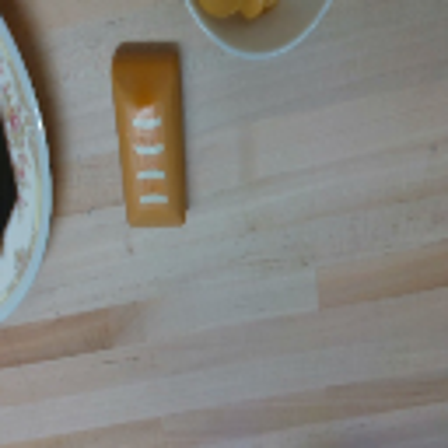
the block camera range: 31.7 cm
the block grip opening: 4.6 cm
the bowl distance to camera: 27.7 cm
